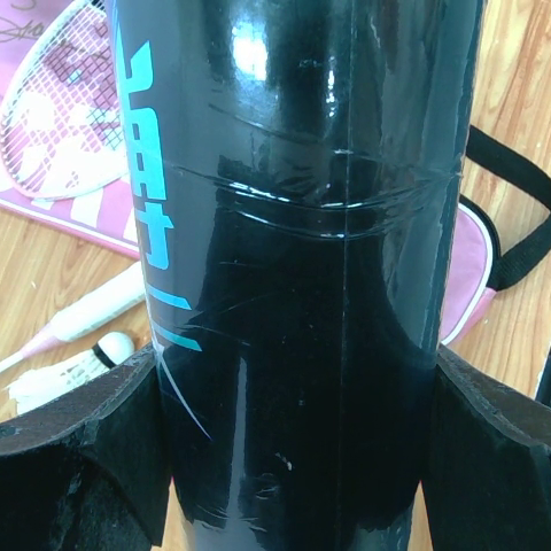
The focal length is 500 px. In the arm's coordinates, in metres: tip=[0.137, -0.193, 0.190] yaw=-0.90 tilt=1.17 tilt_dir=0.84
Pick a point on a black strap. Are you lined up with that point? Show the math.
Black strap: pixel (487, 152)
Where the gripper would land if lowered straight down: (300, 338)
Error right in the picture: about 0.059 m
Error up in the picture: about 0.138 m
Picture right, in the arm's axes = (cos(yaw), sin(yaw)) = (cos(-0.90), sin(-0.90)) = (0.622, -0.783)
Picture up, in the arm's axes = (-sin(yaw), cos(yaw)) = (0.783, 0.622)
Move = error right * picture right + error up * picture up = 0.059 * (0.622, -0.783) + 0.138 * (0.783, 0.622) = (0.145, 0.040) m
Goal = tip + move = (0.137, -0.193) + (0.145, 0.040) = (0.282, -0.153) m
Length of the move = sqrt(0.145^2 + 0.040^2) = 0.150 m
Lined up (within 0.02 m)? 0.150 >= 0.02, so no
